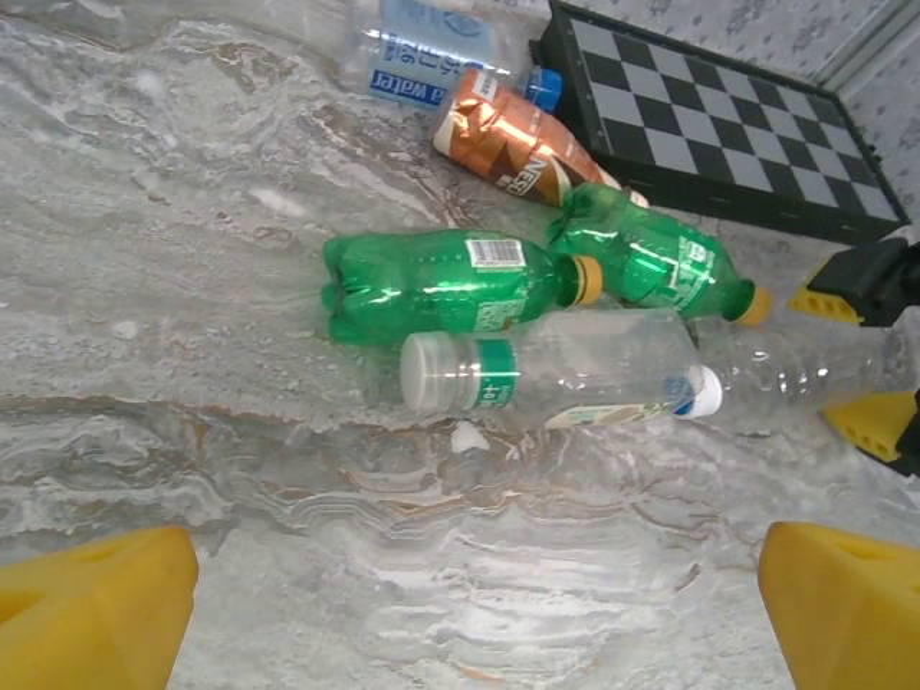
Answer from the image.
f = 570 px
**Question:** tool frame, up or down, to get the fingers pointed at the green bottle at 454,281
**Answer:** down

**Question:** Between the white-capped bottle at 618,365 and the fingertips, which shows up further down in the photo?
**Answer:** The fingertips

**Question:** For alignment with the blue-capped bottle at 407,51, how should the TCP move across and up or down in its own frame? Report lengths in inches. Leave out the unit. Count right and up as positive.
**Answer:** -1.8, 3.5

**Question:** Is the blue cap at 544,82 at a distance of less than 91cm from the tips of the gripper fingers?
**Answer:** Yep

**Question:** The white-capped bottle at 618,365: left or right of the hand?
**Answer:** right

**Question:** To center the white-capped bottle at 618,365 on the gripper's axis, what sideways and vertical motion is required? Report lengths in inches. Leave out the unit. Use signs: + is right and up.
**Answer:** 3.0, -2.5

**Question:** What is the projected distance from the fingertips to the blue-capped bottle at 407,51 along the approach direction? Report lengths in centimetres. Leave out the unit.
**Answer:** 34.8

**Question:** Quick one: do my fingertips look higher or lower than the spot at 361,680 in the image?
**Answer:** Higher

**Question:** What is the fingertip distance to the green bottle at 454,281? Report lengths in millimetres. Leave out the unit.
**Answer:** 201

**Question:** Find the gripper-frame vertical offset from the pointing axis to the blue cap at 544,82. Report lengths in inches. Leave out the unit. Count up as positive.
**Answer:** 2.7

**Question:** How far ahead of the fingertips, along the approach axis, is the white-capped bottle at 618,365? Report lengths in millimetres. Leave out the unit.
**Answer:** 193

